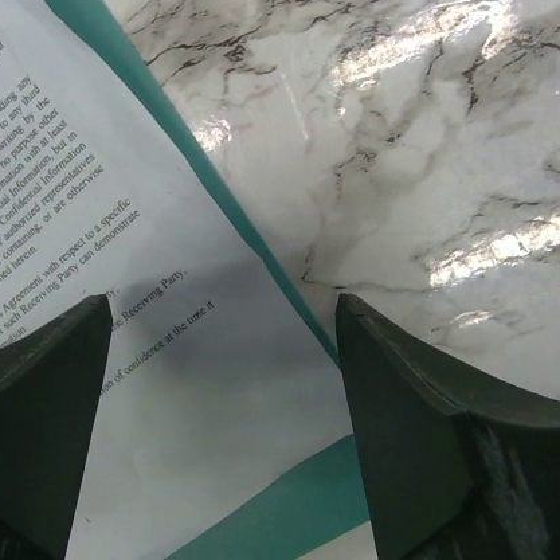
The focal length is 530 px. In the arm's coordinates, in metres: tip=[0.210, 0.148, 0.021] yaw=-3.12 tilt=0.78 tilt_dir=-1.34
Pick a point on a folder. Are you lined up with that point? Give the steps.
Folder: pixel (280, 521)
Spot straight below the gripper: (230, 301)
Error right in the picture ≈ 0.014 m
Error up in the picture ≈ -0.074 m
Picture right, in the arm's axes = (cos(yaw), sin(yaw)) = (cos(-3.12), sin(-3.12)) = (-1.000, -0.022)
Picture up, in the arm's axes = (-sin(yaw), cos(yaw)) = (0.022, -1.000)
Move = error right × picture right + error up × picture up = 0.014 × (-1.000, -0.022) + (-0.074) × (0.022, -1.000) = (-0.016, 0.074) m
New position = tip + move = (0.210, 0.148) + (-0.016, 0.074) = (0.194, 0.222) m
Distance to move = √((-0.016)² + 0.074²) = 0.076 m
Lined up (within 0.02 m)? 0.076 ≥ 0.02, so no
